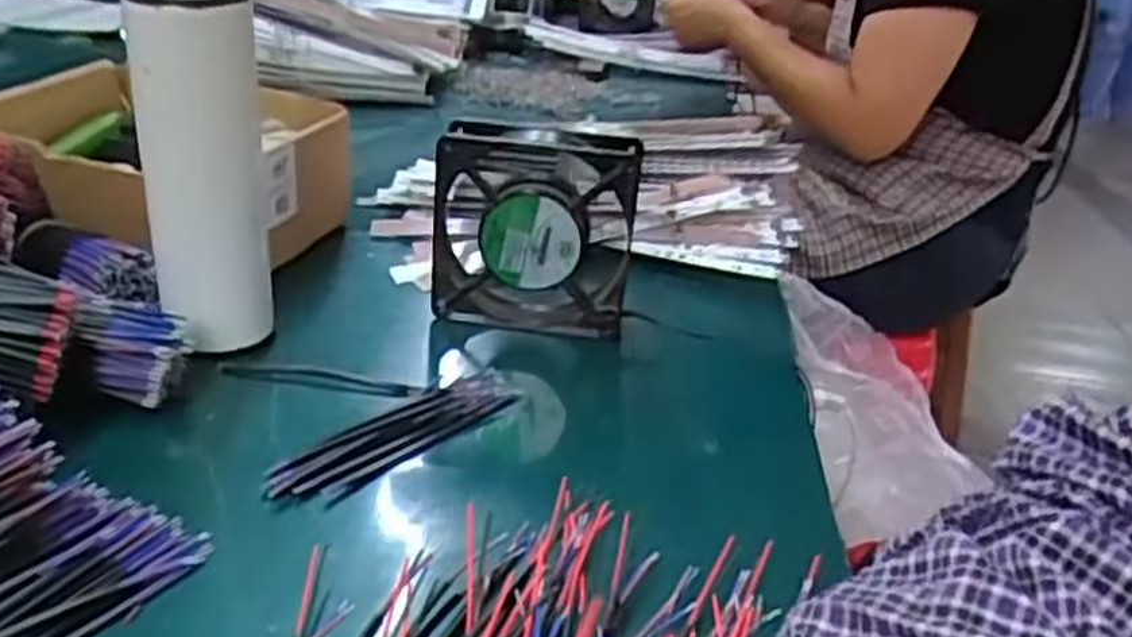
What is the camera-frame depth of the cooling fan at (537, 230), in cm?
61.5
